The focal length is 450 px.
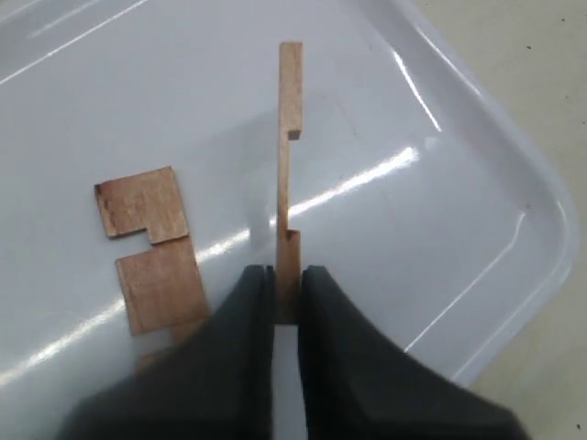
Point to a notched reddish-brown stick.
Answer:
(283, 175)

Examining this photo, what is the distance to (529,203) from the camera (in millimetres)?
186

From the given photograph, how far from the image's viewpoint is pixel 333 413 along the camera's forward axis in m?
0.065

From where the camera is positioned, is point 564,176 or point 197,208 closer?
point 197,208

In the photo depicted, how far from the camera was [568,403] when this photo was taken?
167 millimetres

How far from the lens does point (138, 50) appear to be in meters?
0.164

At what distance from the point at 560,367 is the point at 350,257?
3.53 inches

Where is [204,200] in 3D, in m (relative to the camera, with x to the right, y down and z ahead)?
(-0.030, 0.000, 0.156)

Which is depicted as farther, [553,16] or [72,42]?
[553,16]

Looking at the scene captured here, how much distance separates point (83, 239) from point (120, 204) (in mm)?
16

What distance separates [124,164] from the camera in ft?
0.508

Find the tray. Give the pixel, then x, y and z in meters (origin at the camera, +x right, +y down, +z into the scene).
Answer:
[476, 166], at (0.074, -0.013, 0.182)

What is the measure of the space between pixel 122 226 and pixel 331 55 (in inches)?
4.03

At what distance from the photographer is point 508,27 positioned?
0.665ft

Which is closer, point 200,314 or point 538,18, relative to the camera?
point 200,314

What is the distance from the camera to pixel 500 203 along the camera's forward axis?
7.10 inches

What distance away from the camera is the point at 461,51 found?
196mm

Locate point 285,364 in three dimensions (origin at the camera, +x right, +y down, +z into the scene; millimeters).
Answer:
(-2, 54, 149)

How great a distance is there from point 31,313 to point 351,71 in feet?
0.462
